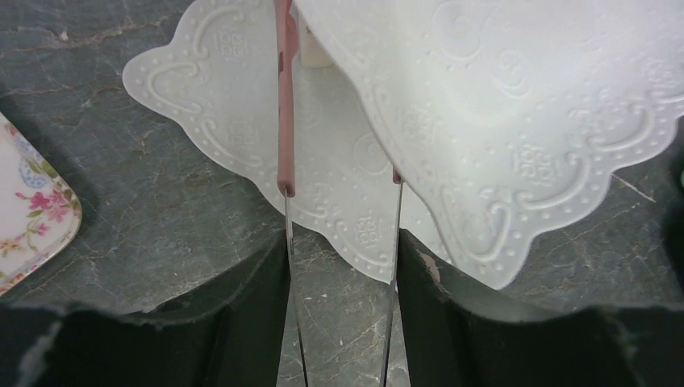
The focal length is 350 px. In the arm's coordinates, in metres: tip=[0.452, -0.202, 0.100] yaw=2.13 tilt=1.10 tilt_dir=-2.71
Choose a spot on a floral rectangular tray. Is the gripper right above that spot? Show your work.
Floral rectangular tray: at (39, 201)
Where the gripper would land: (312, 248)
Gap right in the picture ≈ -0.156 m
Gap up in the picture ≈ 0.024 m
Picture right, in the arm's axes = (cos(yaw), sin(yaw)) = (cos(2.13), sin(2.13)) = (-0.531, 0.848)
Picture up, in the arm's axes = (-sin(yaw), cos(yaw)) = (-0.848, -0.531)
Move = gap right · picture right + gap up · picture up = -0.156 · (-0.531, 0.848) + 0.024 · (-0.848, -0.531) = (0.062, -0.145) m
Target = tip + move = (0.452, -0.202) + (0.062, -0.145) = (0.514, -0.347) m
Distance to move = √(0.062² + (-0.145)²) = 0.158 m
Lined up (within 0.02 m)? 0.158 ≥ 0.02, so no
